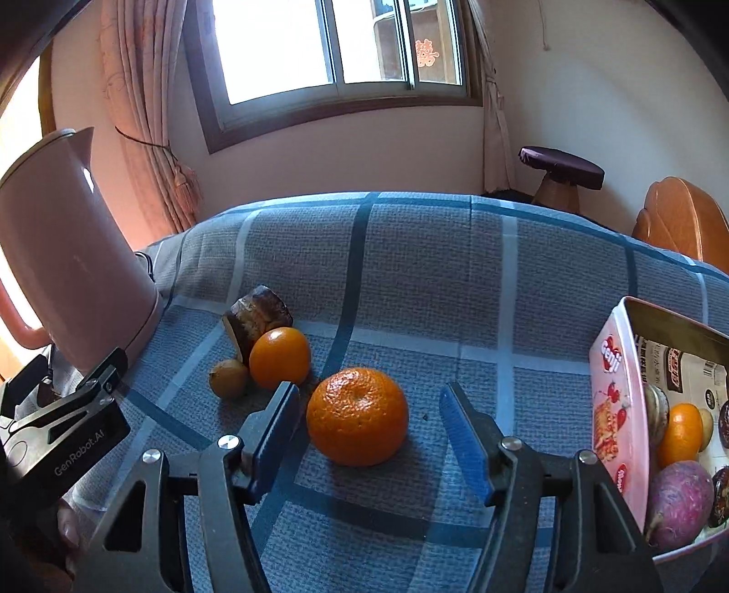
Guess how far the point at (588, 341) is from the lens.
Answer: 148mm
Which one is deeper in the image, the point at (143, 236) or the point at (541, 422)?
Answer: the point at (143, 236)
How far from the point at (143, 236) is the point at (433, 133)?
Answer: 1535mm
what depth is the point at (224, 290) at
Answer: 217mm
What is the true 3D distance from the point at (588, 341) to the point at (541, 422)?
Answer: 74mm
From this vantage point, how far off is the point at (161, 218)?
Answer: 638mm
